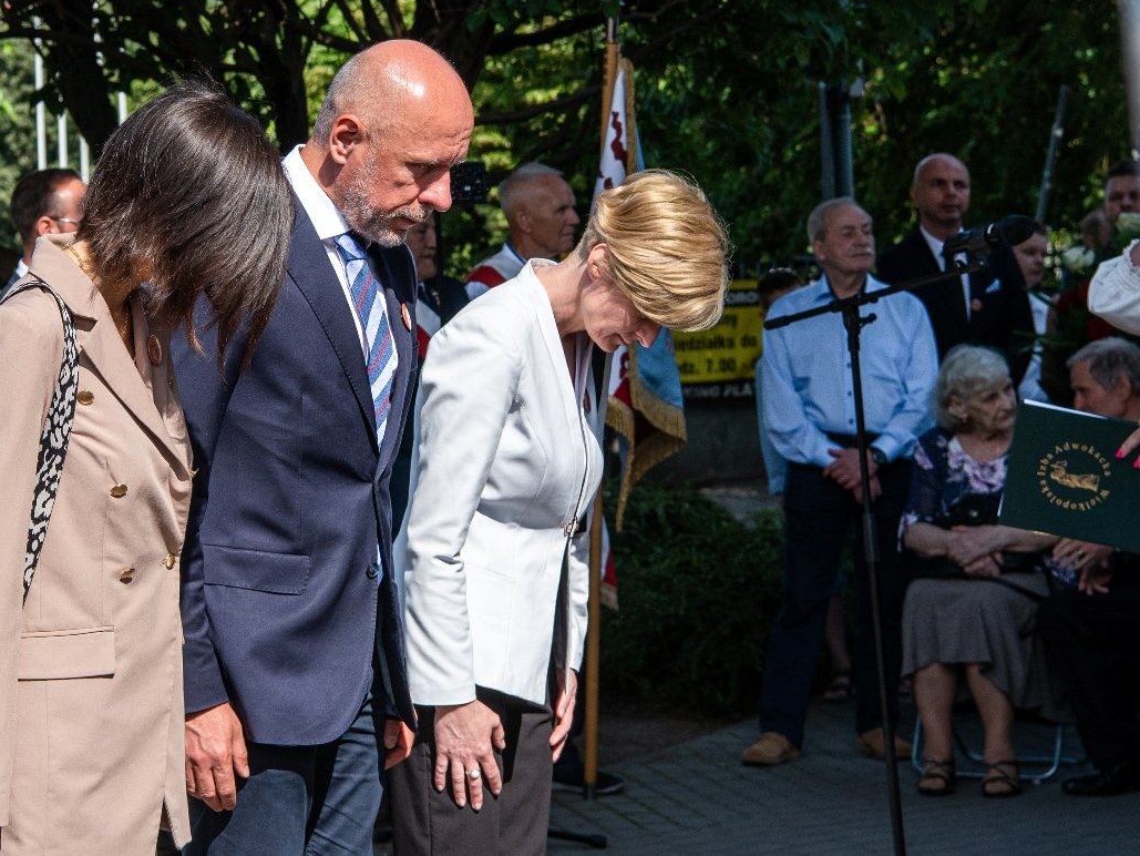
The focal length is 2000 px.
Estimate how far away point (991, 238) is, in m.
5.51
